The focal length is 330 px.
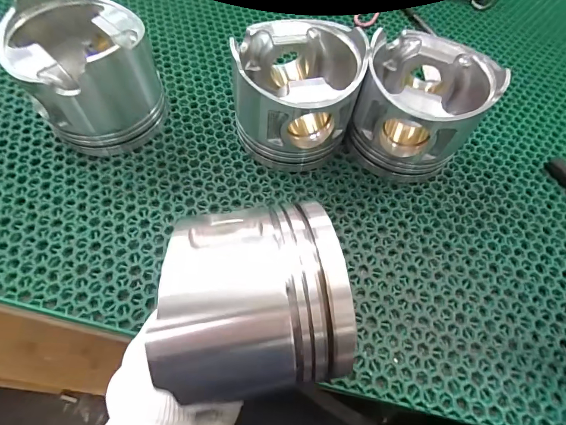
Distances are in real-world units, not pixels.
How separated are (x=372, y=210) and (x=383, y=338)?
11.4 cm

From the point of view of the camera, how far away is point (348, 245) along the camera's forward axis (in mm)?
299

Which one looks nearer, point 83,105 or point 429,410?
point 429,410

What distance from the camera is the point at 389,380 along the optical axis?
24.9cm

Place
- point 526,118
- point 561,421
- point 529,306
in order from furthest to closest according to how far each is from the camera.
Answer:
point 526,118
point 529,306
point 561,421

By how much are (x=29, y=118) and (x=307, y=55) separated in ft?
0.94

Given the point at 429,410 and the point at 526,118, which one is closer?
the point at 429,410

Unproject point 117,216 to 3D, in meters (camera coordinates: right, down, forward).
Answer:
(-0.147, 0.003, 0.297)

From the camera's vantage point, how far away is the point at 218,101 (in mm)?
366

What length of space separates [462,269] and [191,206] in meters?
0.25

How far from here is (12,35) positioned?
266 millimetres

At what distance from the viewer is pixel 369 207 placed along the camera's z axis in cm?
31.7

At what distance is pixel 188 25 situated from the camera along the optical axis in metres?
0.43

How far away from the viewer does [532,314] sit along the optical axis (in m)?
0.28

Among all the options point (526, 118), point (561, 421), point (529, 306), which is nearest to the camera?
point (561, 421)

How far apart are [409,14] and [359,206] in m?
0.33

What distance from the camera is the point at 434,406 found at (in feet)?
0.80

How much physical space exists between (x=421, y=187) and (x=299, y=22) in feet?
0.63

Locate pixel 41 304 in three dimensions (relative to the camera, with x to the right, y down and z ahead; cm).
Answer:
(-18.7, 7.1, 25.8)

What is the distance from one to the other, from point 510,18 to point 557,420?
504 millimetres

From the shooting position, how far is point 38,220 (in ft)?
0.95

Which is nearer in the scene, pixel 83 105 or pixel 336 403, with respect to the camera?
pixel 83 105

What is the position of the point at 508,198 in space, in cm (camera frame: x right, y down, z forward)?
(22.4, -1.4, 33.0)
